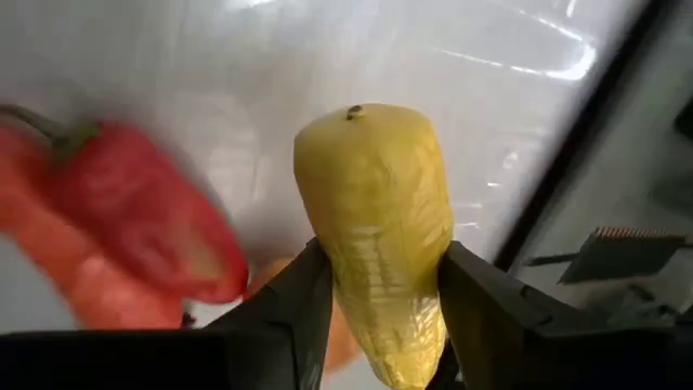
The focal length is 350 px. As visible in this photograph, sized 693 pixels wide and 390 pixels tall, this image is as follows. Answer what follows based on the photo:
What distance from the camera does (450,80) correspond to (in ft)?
0.719

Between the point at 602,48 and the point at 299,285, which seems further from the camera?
the point at 602,48

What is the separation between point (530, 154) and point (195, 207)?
10.05 inches

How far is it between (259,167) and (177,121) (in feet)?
0.159

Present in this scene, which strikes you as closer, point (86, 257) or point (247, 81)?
point (86, 257)

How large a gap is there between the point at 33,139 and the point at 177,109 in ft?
0.192

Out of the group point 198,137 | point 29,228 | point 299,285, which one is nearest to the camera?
point 299,285

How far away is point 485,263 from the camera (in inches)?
3.39

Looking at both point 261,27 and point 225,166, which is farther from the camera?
point 225,166

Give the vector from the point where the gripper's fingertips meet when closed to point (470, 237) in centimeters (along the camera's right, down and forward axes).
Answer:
(9.7, 1.8, 20.5)

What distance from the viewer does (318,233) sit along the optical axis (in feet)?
0.297

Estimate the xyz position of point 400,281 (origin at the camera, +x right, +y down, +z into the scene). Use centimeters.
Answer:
(1.3, 2.1, 8.9)

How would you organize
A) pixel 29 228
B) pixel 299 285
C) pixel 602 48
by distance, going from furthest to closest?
pixel 602 48
pixel 29 228
pixel 299 285

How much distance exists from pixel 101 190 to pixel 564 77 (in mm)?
296

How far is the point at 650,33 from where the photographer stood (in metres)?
0.247

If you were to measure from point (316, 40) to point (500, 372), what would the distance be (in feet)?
0.534

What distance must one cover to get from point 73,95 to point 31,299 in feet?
0.390

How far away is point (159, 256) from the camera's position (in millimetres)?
156

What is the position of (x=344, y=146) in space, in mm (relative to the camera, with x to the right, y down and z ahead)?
(-1, -11, 79)

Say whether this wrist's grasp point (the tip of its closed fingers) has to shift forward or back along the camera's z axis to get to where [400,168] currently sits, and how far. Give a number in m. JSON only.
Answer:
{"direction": "back", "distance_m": 0.031}

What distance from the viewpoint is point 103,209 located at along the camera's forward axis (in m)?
0.141

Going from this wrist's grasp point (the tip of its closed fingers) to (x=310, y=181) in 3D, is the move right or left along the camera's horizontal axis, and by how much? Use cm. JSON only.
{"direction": "left", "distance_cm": 2.0}

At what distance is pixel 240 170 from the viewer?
19.6cm

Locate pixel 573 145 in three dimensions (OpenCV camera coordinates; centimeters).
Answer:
(18.6, -4.3, 28.9)

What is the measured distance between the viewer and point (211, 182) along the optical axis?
7.60 inches

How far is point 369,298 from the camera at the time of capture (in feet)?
0.302

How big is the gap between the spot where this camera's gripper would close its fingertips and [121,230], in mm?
113
